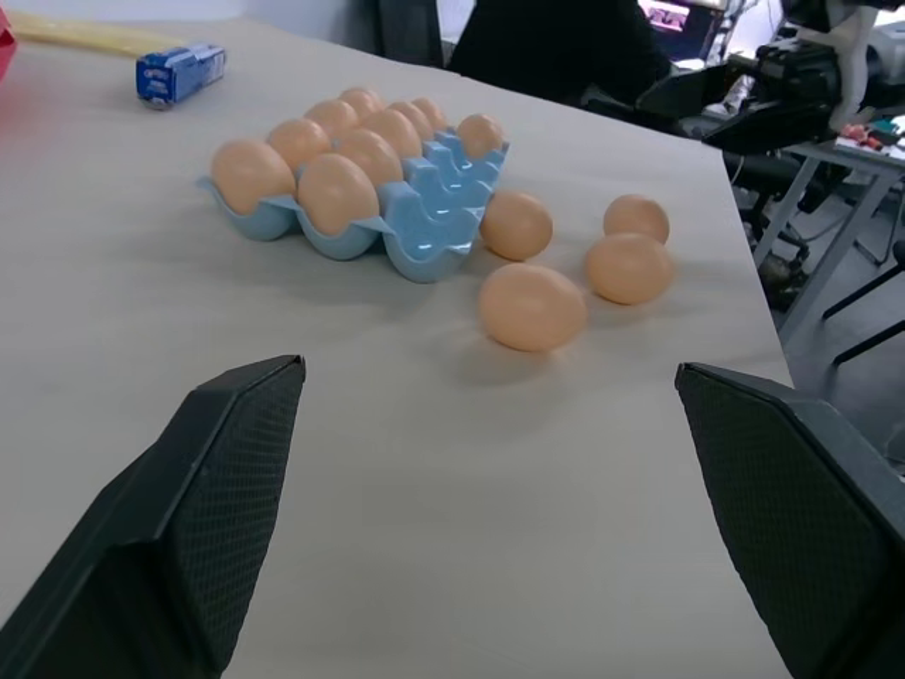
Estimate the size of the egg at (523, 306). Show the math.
True span ≈ 4.8 cm
Edge pixels: (480, 300), (586, 317)
Apparent span = √((586 - 480)² + (317 - 300)²) = 107 px
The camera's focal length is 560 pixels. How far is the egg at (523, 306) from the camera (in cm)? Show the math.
Distance = focal length × true span / apparent span = 560 × 4.8 / 107 = 25.1 cm
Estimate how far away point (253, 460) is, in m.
0.076
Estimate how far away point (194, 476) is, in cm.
6.2
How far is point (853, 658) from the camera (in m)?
0.060
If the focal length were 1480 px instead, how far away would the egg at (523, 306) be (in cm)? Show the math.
Distance = focal length × true span / apparent span = 1480 × 4.8 / 107 = 66.4 cm
